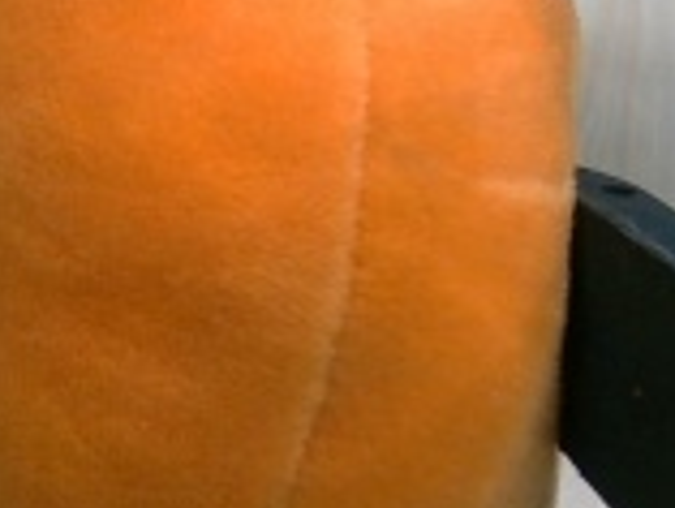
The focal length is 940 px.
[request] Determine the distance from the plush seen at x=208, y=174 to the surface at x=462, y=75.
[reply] 2.3 centimetres
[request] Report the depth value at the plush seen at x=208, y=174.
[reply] Its depth is about 6.8 centimetres.
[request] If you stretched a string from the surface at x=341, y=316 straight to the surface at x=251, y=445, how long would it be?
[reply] 1.2 centimetres
